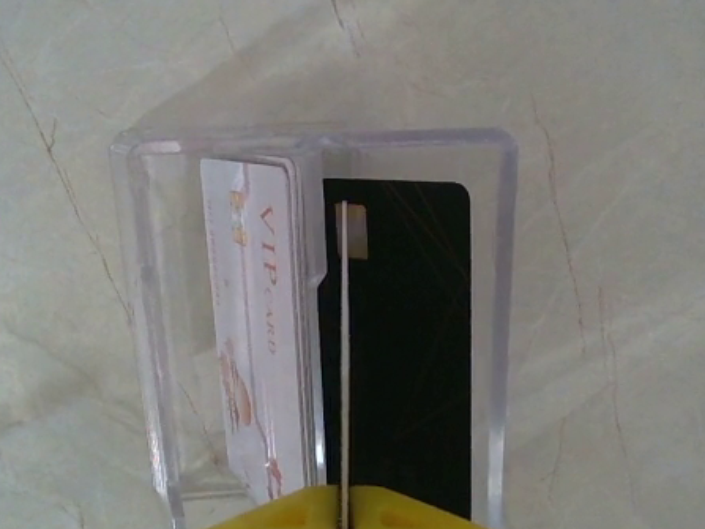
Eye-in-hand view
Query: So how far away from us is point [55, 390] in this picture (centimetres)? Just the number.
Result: 17.0
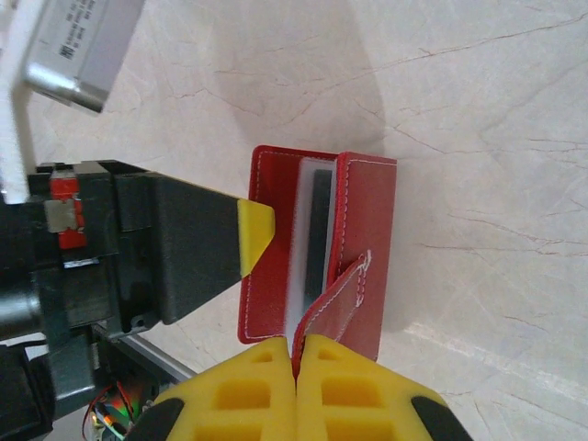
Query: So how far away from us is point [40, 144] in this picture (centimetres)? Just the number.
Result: 44.2
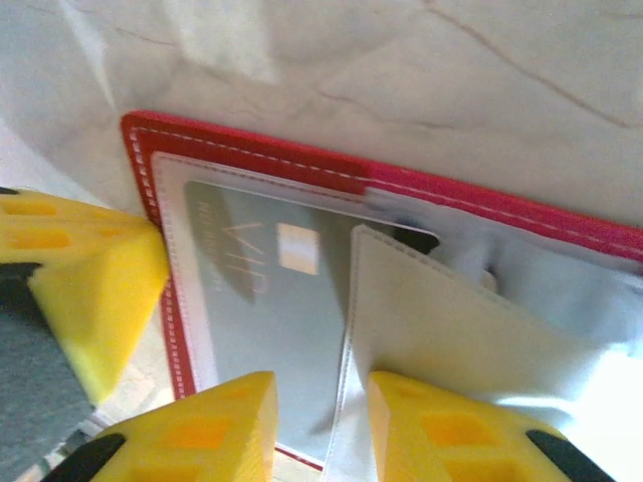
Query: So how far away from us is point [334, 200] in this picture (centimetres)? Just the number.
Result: 7.3
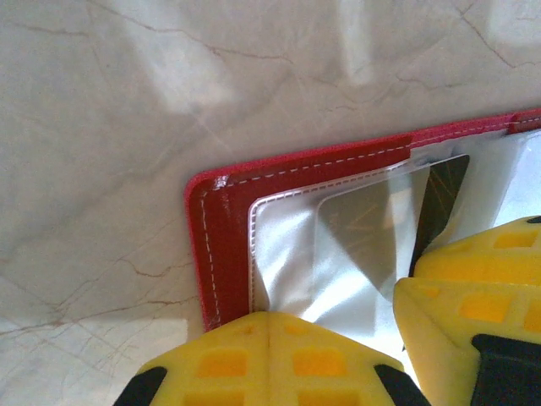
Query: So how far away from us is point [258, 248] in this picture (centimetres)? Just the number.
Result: 8.0
